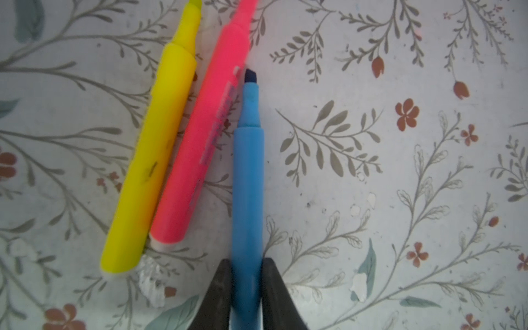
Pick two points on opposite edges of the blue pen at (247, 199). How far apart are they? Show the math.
Physical span ≈ 1.5 cm
Endpoints: (232, 199), (263, 200)
Span in the image = sqrt((263 - 232)^2 + (200 - 199)^2) = 31 px
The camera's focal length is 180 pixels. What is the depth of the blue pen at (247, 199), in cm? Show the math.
Distance from the camera = focal length * physical span / span in the image = 180 * 1.5 / 31 = 8.7 cm
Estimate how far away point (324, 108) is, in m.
0.101
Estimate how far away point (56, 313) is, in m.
0.089
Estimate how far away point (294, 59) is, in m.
0.098
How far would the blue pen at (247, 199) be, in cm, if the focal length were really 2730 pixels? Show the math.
Distance from the camera = focal length * physical span / span in the image = 2730 * 1.5 / 31 = 132.1 cm
